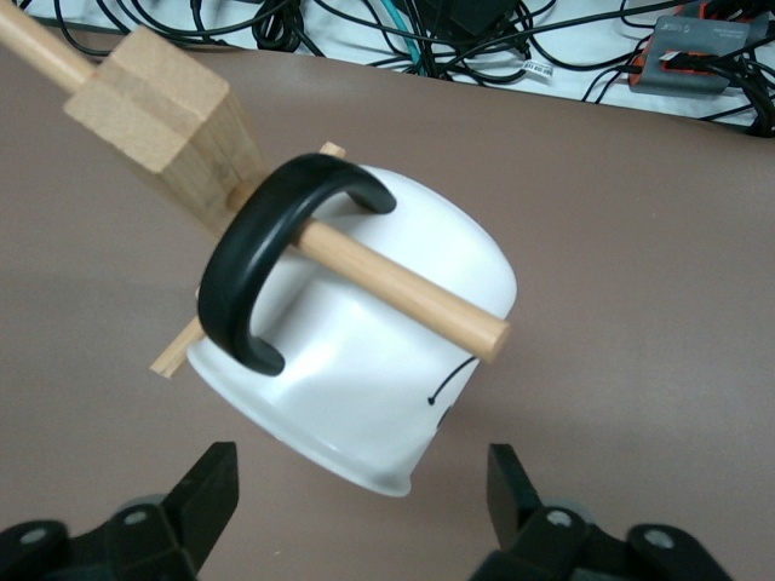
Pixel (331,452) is 0.288 m above the work surface.
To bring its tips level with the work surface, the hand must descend 0.255 m.
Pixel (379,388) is 0.287 m above the work surface.
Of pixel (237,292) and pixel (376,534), pixel (237,292) is higher.
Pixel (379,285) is 0.325 m above the work surface.
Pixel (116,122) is 0.340 m above the work surface.
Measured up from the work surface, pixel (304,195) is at 0.324 m.
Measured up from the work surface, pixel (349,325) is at 0.291 m.
